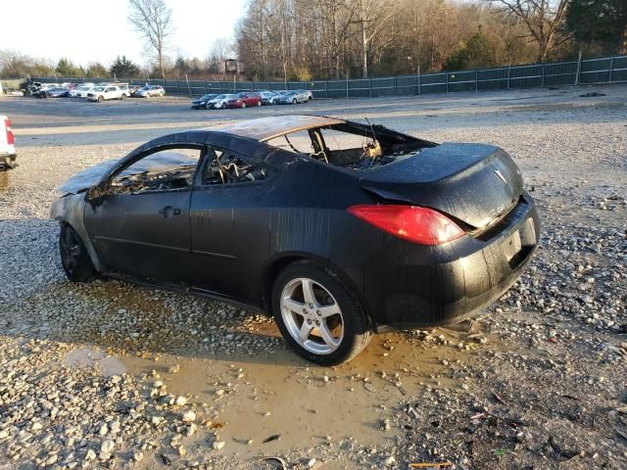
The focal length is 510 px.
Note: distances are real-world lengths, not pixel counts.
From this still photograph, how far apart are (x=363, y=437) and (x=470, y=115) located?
21858 mm

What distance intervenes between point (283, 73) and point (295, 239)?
78650 millimetres

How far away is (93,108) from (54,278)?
4926 centimetres

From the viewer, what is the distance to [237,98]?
45.9m

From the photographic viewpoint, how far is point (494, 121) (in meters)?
18.9

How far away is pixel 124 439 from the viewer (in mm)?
2891

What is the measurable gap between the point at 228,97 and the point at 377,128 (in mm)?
43801

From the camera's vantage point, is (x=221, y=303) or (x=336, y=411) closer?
(x=336, y=411)

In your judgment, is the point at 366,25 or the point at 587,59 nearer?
the point at 587,59

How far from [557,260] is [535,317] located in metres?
1.24

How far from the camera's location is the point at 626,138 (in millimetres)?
11961

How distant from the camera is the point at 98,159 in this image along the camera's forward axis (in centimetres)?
1484

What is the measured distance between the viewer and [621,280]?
14.2 feet

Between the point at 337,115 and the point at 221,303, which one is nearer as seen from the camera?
the point at 221,303

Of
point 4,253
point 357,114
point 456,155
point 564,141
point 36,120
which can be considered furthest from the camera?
point 36,120

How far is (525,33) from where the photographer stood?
53.4 metres

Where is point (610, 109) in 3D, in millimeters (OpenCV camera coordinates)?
(11928, -5050, 20406)

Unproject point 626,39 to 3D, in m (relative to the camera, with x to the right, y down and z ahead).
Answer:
(26.02, -16.25, 42.28)

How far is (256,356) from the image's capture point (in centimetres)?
366

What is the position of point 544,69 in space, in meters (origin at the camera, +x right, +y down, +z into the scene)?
(18.30, -13.17, 40.34)

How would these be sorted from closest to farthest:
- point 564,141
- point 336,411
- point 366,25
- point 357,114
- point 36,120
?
1. point 336,411
2. point 564,141
3. point 357,114
4. point 36,120
5. point 366,25

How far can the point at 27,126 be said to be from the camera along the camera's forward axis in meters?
31.7

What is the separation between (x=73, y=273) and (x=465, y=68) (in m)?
51.9
